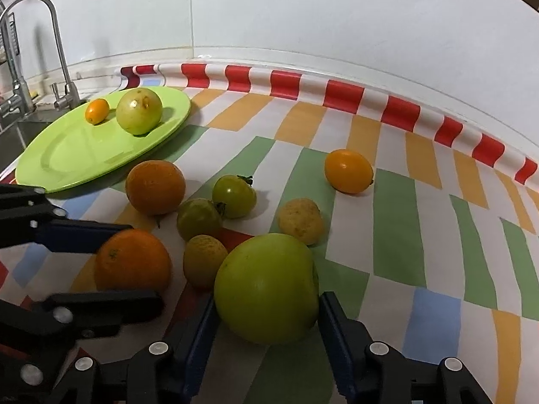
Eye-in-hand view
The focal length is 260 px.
<question>Taking image rows numbered from the top, is the row of the green apple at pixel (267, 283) minus the row of the orange at pixel (348, 171) positive or negative?</question>
<answer>positive</answer>
<question>Suppose a light puff of air blows the green apple slightly toward the camera's right. Do the green apple and the orange at pixel (348, 171) end up closer together or further apart?</question>
<answer>closer together</answer>
<question>If a pointer landed on the orange at pixel (348, 171) when it was meant for the green apple, which direction would correct it, left or right?</question>
<answer>left</answer>
<question>If the image were rotated by two quarter turns, would the green plate at pixel (72, 152) sit on the right or left?</question>
<answer>right</answer>
<question>If the orange at pixel (348, 171) and the green apple were towed in a line straight toward the camera, would the orange at pixel (348, 171) be in front?</question>
<answer>no</answer>
<question>Were the photo reflected across its vertical midline, where would the green plate at pixel (72, 152) end up, left or right?</question>
<answer>right</answer>
